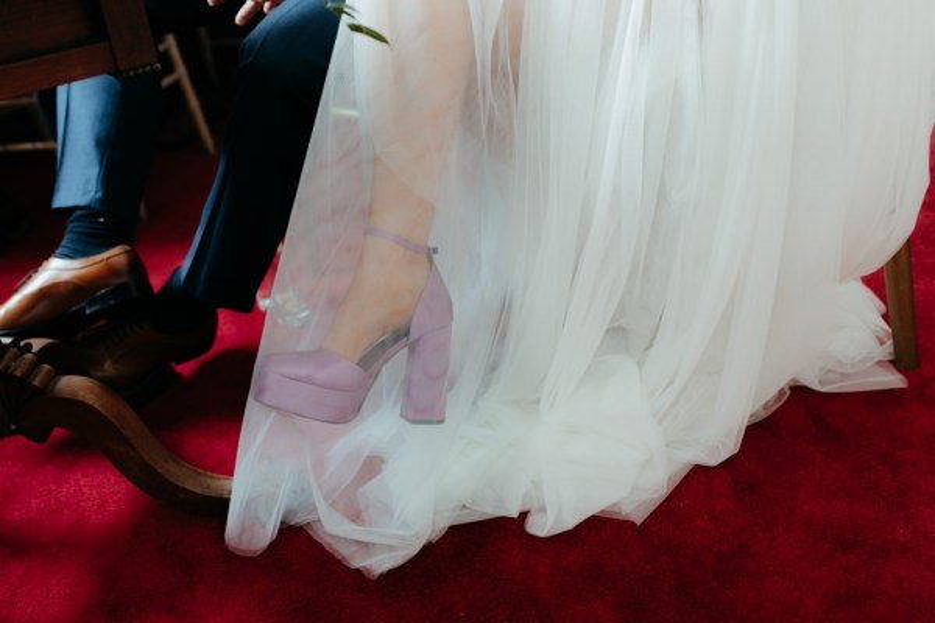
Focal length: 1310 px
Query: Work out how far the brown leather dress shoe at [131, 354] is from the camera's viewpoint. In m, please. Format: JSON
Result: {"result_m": 1.69}
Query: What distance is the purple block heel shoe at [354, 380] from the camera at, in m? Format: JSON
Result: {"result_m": 1.40}
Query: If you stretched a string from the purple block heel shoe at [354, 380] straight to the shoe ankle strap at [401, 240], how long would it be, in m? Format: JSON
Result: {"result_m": 0.17}
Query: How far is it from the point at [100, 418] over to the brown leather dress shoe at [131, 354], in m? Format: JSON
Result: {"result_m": 0.26}
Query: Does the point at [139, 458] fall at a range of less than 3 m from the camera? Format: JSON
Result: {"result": true}
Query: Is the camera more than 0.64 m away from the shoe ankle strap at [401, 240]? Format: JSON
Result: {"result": true}
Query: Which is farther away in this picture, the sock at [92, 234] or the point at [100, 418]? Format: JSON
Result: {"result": "sock at [92, 234]"}
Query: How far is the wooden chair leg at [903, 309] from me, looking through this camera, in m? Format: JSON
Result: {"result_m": 1.61}
